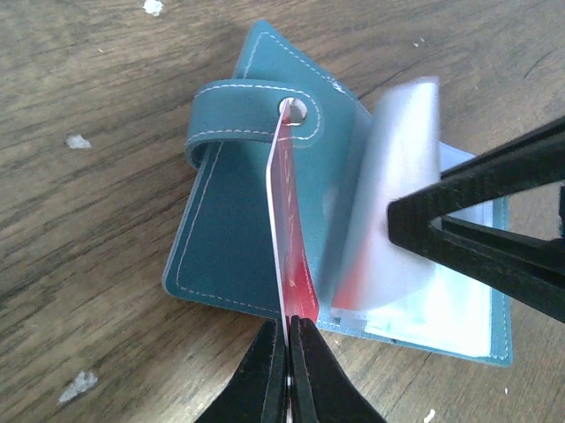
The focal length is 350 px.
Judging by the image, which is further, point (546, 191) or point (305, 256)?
point (546, 191)

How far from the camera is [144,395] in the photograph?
10.8 cm

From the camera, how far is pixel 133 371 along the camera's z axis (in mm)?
108

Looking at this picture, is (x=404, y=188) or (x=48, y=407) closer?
(x=48, y=407)

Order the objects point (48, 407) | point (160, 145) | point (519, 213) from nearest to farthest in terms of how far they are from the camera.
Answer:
point (48, 407) → point (160, 145) → point (519, 213)

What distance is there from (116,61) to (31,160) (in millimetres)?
46

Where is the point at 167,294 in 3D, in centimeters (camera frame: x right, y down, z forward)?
(-4.0, 2.7, 11.6)

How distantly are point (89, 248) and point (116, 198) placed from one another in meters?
0.018

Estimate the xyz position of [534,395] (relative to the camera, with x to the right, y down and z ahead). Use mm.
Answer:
(145, 106, 200)

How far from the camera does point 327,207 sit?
0.142 m

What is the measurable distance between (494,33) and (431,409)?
0.862 feet

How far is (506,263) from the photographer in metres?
0.103

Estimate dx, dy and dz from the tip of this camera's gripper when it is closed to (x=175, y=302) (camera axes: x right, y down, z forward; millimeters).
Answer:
(-38, -5, 22)

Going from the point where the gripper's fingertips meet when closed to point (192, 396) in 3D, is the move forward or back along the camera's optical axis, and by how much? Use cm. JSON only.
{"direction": "forward", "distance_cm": 1.9}

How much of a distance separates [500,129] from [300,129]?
7.52 inches

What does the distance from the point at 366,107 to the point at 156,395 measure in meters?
0.155

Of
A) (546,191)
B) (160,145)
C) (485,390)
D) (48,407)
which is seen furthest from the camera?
(546,191)

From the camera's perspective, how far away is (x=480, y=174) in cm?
10.0

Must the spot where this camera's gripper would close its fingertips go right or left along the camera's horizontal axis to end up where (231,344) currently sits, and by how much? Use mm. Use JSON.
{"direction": "left", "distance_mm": 20}

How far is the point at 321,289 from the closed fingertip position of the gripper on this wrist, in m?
0.044

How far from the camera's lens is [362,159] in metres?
0.157

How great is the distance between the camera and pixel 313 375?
0.205 feet

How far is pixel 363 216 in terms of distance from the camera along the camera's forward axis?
0.138 meters

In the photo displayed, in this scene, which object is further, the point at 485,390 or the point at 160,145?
the point at 485,390

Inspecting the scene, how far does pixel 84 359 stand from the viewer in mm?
102

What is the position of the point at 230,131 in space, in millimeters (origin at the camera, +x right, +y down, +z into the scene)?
(-17, -25, 104)
